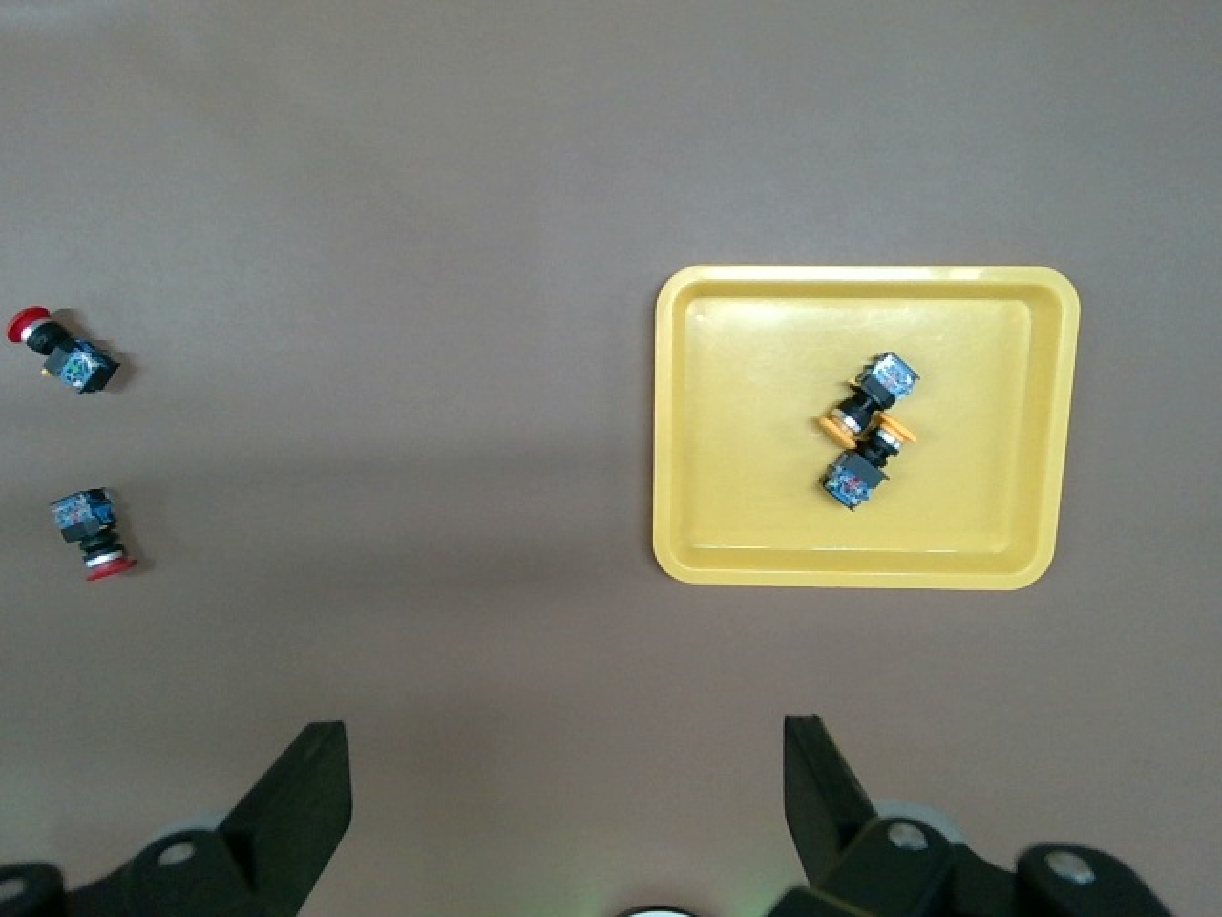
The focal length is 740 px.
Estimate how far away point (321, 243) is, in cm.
62.8
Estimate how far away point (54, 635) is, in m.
0.703
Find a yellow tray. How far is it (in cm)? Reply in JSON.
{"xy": [760, 344], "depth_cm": 62.1}
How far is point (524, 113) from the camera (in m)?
0.601
